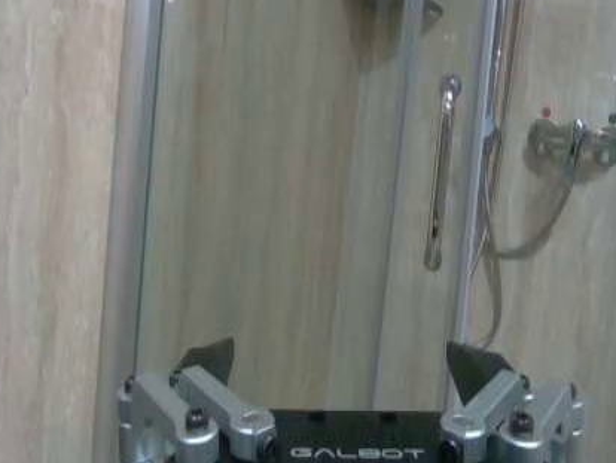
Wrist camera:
Quick one: depth of point (365, 361), in mm? Roughly is fine. Format: JSON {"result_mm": 576}
checking depth order, point (594, 384) or point (304, 256) nearer the camera? Format: JSON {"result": "point (304, 256)"}
Depth to point (567, 358), please. [mm] Roughly is fine. Format: JSON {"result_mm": 1196}
For this image, determine the depth of point (348, 133). [mm] Roughly is fine. Format: JSON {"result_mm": 576}
